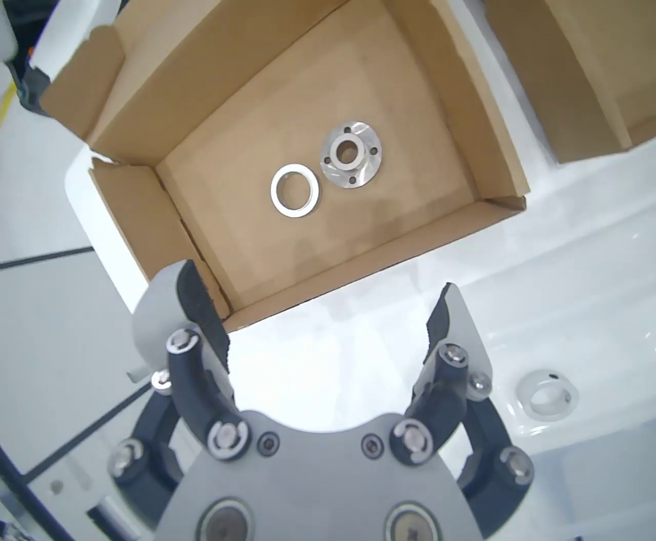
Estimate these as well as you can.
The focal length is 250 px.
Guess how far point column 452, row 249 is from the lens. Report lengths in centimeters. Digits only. 22.2
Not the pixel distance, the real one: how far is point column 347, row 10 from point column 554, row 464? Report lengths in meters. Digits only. 0.501
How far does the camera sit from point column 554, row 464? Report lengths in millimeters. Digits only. 244
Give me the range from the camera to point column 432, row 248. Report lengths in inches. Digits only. 6.5
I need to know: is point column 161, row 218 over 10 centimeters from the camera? Yep
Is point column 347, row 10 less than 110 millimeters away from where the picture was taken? Nope
